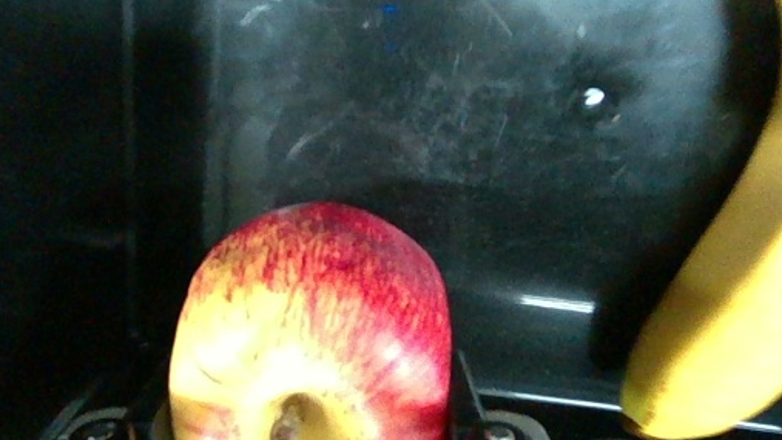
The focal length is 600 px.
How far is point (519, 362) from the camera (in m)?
0.217
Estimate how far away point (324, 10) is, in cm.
18.8
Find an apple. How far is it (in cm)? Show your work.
Position in the image: (312, 354)
Endpoints: (172, 361), (447, 375)
Size in the image = sqrt((447 - 172)^2 + (375 - 361)^2) = 275 px
Real size ≈ 5.9 cm
Distance from the camera = focal length * real size / size in the image = 600 * 5.9 / 275 = 12.9 cm
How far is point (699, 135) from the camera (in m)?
0.187
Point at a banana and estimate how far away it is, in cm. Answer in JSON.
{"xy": [747, 315], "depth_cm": 16.4}
